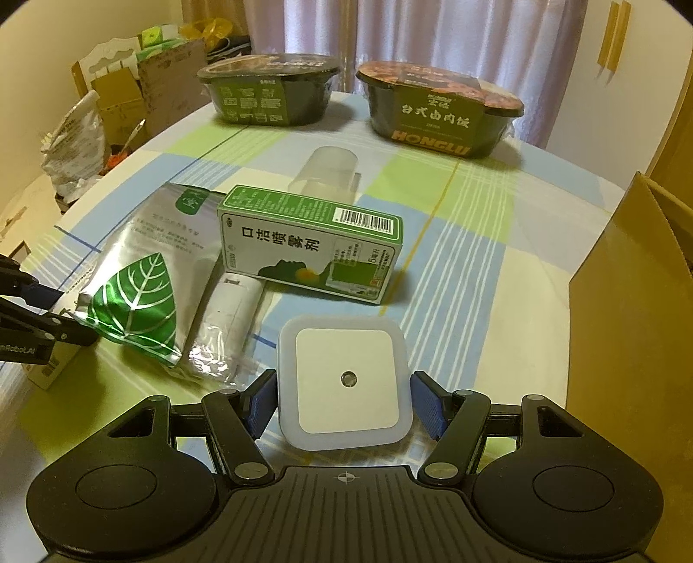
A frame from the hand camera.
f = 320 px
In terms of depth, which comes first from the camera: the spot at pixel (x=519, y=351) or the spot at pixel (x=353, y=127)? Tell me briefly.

I'd say the spot at pixel (x=519, y=351).

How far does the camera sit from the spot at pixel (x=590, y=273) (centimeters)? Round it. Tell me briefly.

Its depth is about 20 cm.

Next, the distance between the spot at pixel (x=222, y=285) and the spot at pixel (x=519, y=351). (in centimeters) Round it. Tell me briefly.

About 21 cm apart.

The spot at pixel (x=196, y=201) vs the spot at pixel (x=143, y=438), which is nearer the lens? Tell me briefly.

The spot at pixel (x=143, y=438) is the nearer one.

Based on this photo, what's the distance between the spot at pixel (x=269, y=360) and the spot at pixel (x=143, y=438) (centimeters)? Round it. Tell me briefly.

The distance is about 14 cm.

